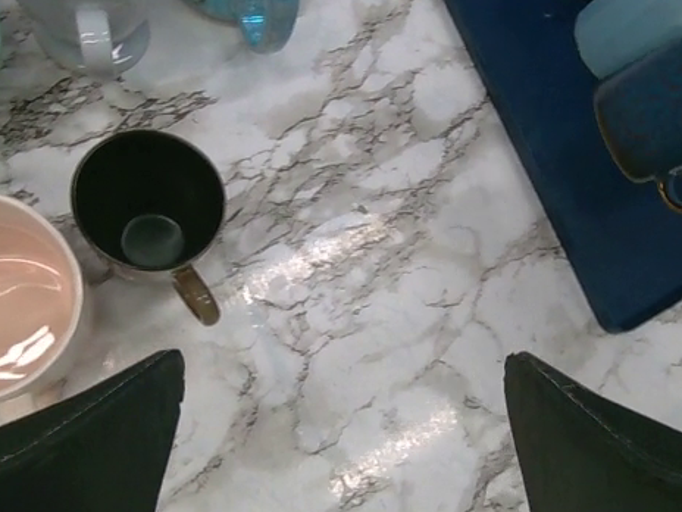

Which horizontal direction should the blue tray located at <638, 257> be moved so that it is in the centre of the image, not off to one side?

Left.

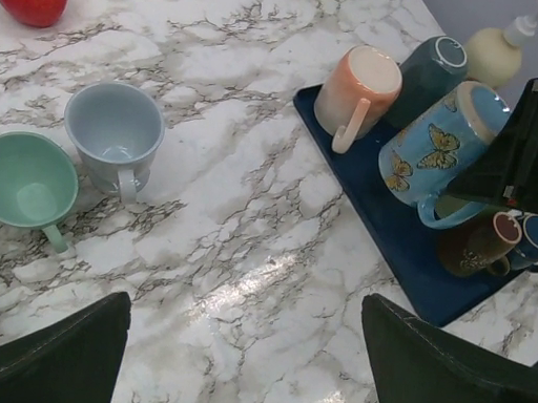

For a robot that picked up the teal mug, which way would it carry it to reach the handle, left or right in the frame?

Right.

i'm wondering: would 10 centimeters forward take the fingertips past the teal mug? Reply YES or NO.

NO.

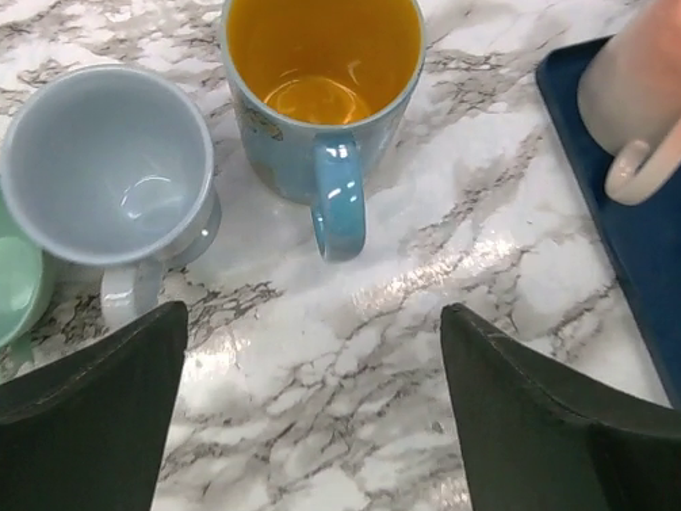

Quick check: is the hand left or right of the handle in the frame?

Left.

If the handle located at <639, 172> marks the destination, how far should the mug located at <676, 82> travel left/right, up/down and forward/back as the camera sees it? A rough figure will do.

Left 1 centimeter; down 4 centimeters; forward 2 centimeters.

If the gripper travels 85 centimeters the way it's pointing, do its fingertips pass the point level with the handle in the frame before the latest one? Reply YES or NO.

YES.

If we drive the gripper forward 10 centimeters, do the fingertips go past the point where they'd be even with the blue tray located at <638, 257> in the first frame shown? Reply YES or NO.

NO.

